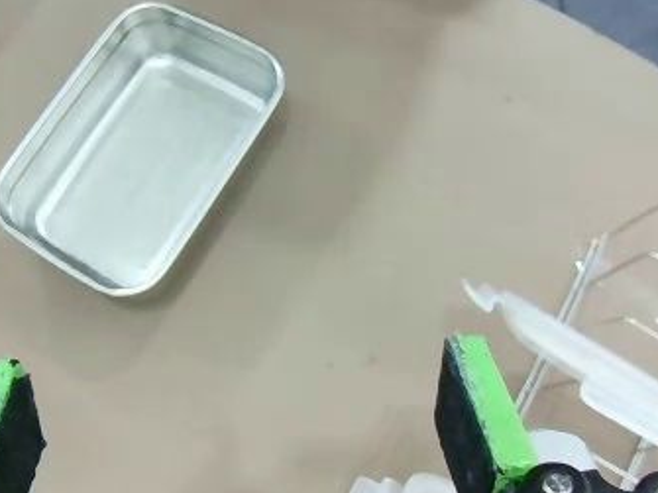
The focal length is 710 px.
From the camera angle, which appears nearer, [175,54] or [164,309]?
[164,309]

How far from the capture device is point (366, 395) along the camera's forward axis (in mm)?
436

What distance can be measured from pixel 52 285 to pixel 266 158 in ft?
0.549

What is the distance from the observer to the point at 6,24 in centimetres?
50.5

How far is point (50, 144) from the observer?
1.484 ft

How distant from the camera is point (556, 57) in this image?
51.1cm

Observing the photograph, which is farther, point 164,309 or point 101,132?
point 101,132

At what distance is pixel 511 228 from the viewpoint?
0.471m

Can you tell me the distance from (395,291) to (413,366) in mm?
49

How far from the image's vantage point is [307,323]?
44.8cm

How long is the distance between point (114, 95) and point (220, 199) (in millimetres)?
117

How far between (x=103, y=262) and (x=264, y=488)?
0.588 feet

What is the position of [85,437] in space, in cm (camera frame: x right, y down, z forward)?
(-14.9, 12.2, 42.0)

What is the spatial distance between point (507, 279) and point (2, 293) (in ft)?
1.098

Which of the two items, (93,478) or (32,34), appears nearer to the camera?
(93,478)

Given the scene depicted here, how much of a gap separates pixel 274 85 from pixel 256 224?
0.094 meters

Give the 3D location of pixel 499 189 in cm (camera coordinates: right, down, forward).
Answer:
(11.7, -3.7, 47.9)

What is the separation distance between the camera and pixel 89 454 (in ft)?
1.368

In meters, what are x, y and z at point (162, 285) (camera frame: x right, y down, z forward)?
(-0.104, 0.025, 0.439)

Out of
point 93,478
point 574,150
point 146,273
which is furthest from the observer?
point 574,150

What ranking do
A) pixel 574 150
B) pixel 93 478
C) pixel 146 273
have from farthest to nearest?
pixel 574 150
pixel 146 273
pixel 93 478

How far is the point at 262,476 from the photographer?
1.376ft

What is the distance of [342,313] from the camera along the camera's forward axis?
450mm
